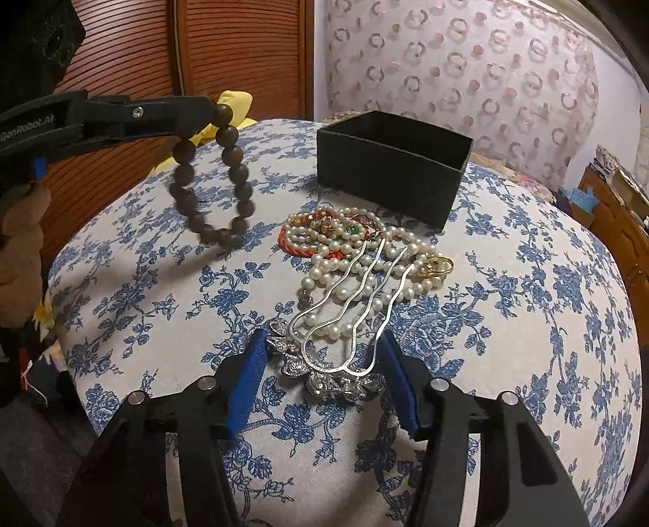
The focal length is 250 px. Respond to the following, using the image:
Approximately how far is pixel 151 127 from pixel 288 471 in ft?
0.55

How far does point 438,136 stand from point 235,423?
0.31m

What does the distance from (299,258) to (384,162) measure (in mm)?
101

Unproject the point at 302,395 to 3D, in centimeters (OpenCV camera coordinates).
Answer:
(-1.0, 5.9, 11.2)

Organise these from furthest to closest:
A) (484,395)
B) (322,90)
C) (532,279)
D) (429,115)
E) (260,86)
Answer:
(322,90), (429,115), (260,86), (532,279), (484,395)

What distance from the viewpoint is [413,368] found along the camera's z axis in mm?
85

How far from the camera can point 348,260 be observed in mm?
164

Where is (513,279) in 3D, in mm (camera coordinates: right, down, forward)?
(152, 5, 157)

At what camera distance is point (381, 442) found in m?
0.10

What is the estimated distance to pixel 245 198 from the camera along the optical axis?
146 mm

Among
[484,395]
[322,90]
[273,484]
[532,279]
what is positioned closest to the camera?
[273,484]

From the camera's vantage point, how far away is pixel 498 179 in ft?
0.90

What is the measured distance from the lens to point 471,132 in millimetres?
1495

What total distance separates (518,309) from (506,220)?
0.12 meters

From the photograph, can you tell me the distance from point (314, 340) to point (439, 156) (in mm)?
253

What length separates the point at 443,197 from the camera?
170 millimetres

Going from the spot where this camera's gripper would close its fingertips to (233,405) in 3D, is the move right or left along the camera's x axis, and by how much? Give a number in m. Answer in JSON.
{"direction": "left", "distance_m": 0.030}

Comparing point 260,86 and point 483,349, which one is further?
point 260,86

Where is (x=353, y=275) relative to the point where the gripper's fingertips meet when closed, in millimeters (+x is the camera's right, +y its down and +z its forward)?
(18, -36, 30)

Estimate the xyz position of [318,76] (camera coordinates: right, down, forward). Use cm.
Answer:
(-4.1, -176.4, 171.7)

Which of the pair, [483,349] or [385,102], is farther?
[385,102]

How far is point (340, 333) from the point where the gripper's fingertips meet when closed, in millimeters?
10

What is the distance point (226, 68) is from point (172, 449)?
1.09 meters

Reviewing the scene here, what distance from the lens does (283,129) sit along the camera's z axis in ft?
1.22

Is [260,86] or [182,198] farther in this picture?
[260,86]

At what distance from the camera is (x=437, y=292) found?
15.1 centimetres

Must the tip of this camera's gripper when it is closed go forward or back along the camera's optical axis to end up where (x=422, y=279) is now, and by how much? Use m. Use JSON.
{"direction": "forward", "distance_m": 0.025}
